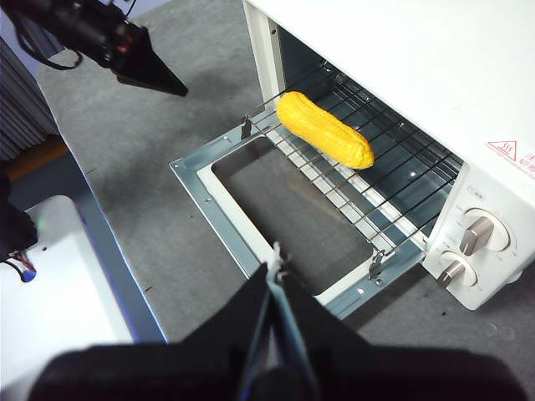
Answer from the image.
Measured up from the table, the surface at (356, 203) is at 1.3 inches.
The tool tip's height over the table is 11.6 inches.
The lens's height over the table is 16.5 inches.
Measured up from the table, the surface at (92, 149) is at 0.0 inches.
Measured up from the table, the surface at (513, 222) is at 7.1 inches.
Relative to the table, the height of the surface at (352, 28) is 8.2 inches.
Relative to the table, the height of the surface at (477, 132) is 8.3 inches.
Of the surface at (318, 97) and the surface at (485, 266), the surface at (485, 266) is higher.
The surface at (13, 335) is 0.0 inches above the table.
